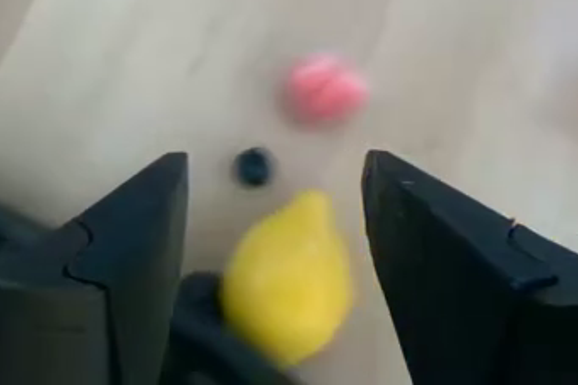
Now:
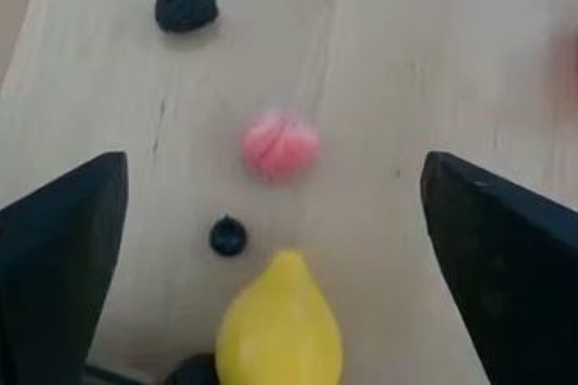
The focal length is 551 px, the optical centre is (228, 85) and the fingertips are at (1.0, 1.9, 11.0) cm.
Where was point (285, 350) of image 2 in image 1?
[297, 286]
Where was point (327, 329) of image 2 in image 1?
[340, 276]
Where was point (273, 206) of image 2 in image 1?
[306, 147]
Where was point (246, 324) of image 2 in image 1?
[261, 255]
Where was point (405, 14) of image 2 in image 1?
out of view
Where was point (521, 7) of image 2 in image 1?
out of view
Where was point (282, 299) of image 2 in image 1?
[300, 237]
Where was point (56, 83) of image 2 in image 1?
out of view
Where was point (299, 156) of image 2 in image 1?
[342, 106]
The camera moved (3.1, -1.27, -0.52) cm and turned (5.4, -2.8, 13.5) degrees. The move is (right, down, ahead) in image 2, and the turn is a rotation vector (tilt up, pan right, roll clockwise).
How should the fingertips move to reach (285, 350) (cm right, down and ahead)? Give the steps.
In image 1: (297, 286)
Lens distortion: small
Without the rotation = (297, 286) rotated by (-5.4, 2.8, -13.5) degrees = (381, 323)
Disparity in x = 381 - 285 = 96 px
Pixels from centre = 381 - 228 = 153 px
Depth = (focal length * move right - pixels from centre * move ahead) / disparity = (551 * 3.1 - 153 * (-0.52)) / 96 = (1708.1 - (-79.56)) / 96 = 1787.66 / 96 = 18.6 cm
Right of the camera = (x - centre x) * depth / focal length = (285 - 228) * 18.6 / 551 = 1.9 cm
Down from the camera = (y - centre y) * depth / focal length = (350 - 85) * 18.6 / 551 = 8.9 cm
Offset = (right, down, depth) - fingertips = (1.9, 8.9, 18.6) - (1.0, 1.9, 11.0) = (0.9, 7.0, 7.6) cm
Between the fingers? no
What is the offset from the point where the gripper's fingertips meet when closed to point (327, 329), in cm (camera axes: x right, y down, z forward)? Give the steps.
In image 1: (340, 276)
Lens distortion: small
Without the rotation = (340, 276) rotated by (-5.4, 2.8, -13.5) degrees = (423, 302)
Disparity in x = 423 - 327 = 96 px
Pixels from centre = 423 - 228 = 195 px
Depth = (focal length * move right - pixels from centre * move ahead) / disparity = (551 * 3.1 - 195 * (-0.52)) / 96 = (1708.1 - (-101.4)) / 96 = 1809.5 / 96 = 18.8 cm
Right of the camera = (x - centre x) * depth / focal length = (327 - 228) * 18.8 / 551 = 3.4 cm
Down from the camera = (y - centre y) * depth / focal length = (329 - 85) * 18.8 / 551 = 8.3 cm
Offset = (right, down, depth) - fingertips = (3.4, 8.3, 18.8) - (1.0, 1.9, 11.0) = (2.4, 6.4, 7.8) cm
Between the fingers? no
